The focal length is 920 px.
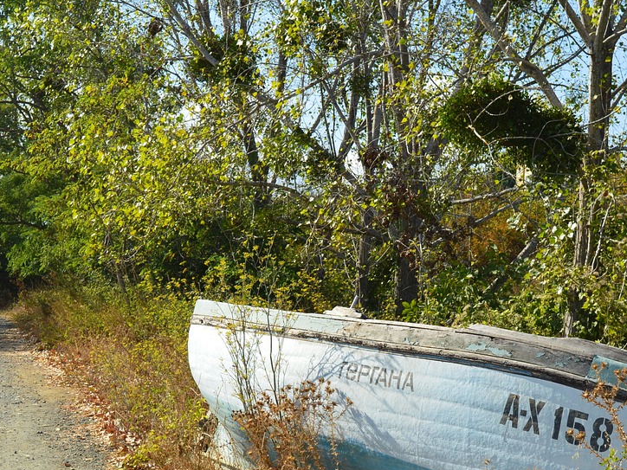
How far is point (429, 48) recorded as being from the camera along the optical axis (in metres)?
11.3

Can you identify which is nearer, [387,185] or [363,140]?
[387,185]

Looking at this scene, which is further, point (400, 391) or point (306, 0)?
point (306, 0)

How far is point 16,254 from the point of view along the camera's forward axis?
31.1 meters

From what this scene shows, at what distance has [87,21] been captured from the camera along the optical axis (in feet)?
56.4

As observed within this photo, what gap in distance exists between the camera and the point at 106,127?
1440 centimetres

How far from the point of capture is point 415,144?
11845mm

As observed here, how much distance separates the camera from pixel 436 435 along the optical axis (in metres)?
6.16

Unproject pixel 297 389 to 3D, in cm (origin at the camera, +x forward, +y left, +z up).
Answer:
(723, 13, -122)

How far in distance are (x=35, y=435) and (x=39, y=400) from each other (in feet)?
10.2

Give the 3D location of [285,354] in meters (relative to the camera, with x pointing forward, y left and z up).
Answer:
(7.60, 0.23, -0.99)

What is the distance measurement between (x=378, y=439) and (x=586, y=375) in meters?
1.77

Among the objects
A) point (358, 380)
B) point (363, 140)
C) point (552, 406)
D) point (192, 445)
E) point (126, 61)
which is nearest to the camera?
point (552, 406)

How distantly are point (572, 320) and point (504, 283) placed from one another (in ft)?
8.38

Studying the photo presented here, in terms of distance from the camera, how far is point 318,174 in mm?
13050

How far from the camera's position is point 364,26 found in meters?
12.9

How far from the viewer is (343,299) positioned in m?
14.7

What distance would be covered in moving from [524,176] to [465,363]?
535cm

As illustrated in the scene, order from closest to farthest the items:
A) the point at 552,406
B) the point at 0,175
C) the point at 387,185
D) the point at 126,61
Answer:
1. the point at 552,406
2. the point at 387,185
3. the point at 126,61
4. the point at 0,175

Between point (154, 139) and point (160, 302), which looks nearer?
point (154, 139)

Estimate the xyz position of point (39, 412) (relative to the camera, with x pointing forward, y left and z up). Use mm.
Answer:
(13226, 3848, -2509)

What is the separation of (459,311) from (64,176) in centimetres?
1622

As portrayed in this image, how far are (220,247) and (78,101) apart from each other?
3.73m
